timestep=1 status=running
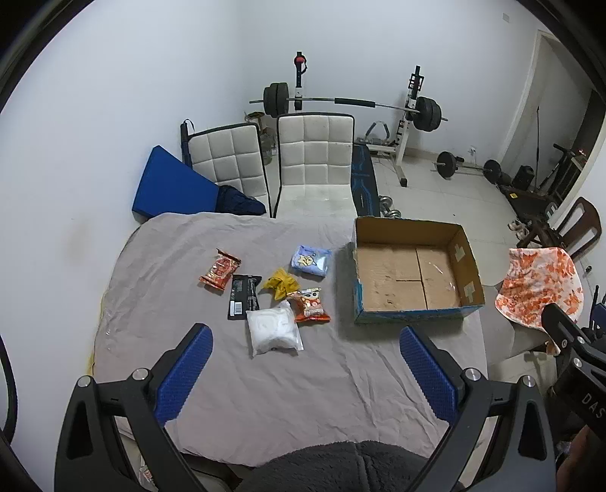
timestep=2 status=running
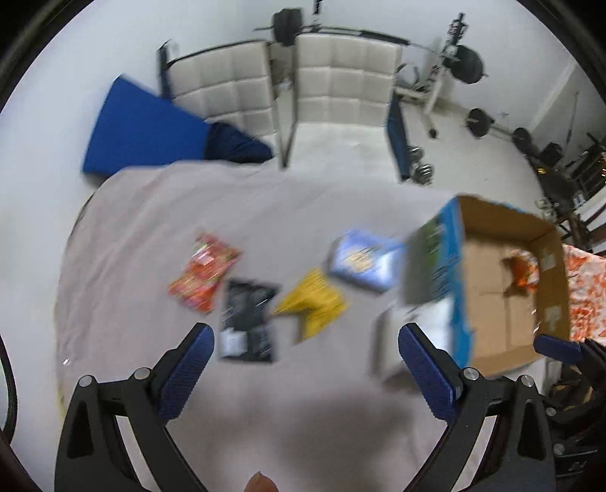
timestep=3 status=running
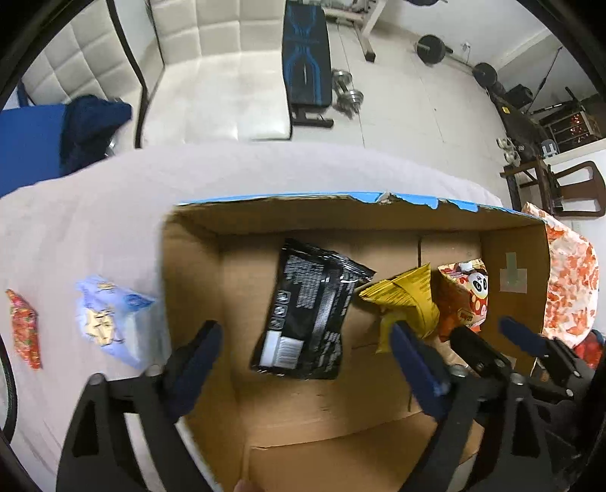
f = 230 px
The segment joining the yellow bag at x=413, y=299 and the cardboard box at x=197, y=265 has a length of 17 centimetres.
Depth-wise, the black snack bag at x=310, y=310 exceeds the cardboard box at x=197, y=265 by 5 centimetres.
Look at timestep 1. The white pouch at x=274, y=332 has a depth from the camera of 49 centimetres.
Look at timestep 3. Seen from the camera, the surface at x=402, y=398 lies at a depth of 23 centimetres.
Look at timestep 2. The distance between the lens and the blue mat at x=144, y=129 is 48 centimetres.
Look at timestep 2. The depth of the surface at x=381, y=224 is 39 centimetres.
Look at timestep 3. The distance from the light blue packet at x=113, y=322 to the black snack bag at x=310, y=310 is 18 centimetres.
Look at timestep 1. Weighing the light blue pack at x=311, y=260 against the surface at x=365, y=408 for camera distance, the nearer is the surface at x=365, y=408.
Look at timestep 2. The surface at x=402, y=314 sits 33 centimetres from the camera.
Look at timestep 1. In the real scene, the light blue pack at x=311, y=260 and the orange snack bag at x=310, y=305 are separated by 13 centimetres, point to point.
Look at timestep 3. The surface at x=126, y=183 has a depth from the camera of 18 centimetres.
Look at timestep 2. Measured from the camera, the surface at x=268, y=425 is 28 centimetres away.
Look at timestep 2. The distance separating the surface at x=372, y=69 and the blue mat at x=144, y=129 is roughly 81 centimetres.
